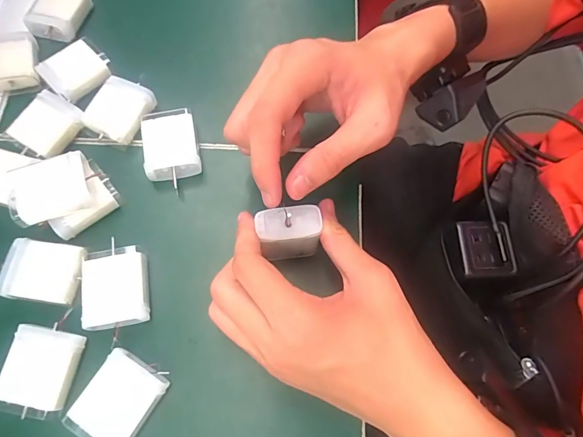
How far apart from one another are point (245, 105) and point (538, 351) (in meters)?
0.32

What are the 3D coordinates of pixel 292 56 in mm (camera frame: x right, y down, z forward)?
(0, -88, 214)

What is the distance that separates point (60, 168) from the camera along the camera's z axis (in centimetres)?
26.5

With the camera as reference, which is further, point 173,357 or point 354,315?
point 173,357

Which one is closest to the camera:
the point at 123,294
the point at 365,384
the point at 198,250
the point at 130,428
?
the point at 365,384

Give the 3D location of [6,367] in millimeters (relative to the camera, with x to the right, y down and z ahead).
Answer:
(-179, 94, 231)

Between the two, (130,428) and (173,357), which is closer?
(130,428)

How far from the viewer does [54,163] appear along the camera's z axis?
266 mm

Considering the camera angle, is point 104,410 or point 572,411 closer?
point 104,410

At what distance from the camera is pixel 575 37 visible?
37.7 cm

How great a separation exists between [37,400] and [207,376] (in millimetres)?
102

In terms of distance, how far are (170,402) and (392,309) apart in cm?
15.0

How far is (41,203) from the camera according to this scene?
0.849 feet

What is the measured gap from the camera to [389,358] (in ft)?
0.65

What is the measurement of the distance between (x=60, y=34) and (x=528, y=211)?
44.1 cm

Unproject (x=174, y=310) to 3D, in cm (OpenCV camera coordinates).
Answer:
(-8.2, 6.5, 26.4)

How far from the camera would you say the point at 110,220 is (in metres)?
0.28

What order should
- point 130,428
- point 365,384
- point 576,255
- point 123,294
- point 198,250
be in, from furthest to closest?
point 576,255
point 198,250
point 123,294
point 130,428
point 365,384

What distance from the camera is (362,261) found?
9.22 inches

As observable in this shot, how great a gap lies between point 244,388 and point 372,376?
0.302ft

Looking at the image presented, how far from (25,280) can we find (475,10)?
0.37 m

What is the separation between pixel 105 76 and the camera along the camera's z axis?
0.32m

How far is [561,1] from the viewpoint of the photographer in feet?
1.11
